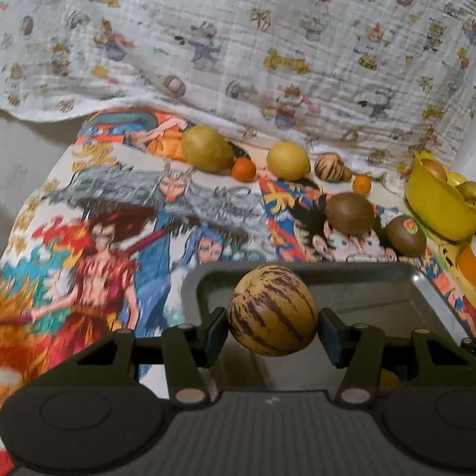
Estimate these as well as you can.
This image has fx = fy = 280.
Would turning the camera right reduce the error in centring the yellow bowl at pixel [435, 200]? yes
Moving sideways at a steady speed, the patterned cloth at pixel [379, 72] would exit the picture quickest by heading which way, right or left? right
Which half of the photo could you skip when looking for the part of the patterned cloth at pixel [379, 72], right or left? left
